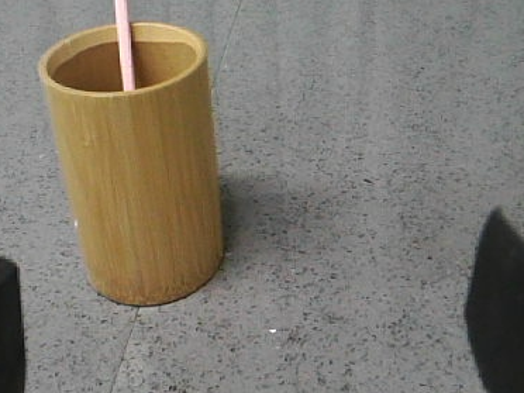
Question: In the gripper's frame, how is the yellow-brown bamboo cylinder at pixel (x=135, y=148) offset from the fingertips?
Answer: Left by 5 cm, down by 6 cm, forward by 19 cm

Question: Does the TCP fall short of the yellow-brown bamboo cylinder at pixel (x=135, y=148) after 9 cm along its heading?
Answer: Yes

